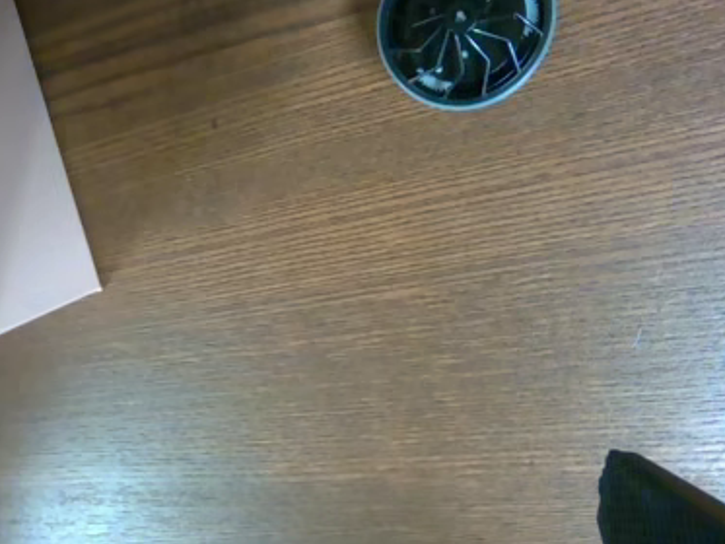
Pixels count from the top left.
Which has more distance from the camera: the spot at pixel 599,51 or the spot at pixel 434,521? the spot at pixel 434,521
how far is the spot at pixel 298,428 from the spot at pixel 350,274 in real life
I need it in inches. about 2.8 inches
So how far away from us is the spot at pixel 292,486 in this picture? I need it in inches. about 10.9 inches
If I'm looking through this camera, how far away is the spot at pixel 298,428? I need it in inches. about 10.6 inches
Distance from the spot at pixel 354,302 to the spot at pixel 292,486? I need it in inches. about 3.6 inches
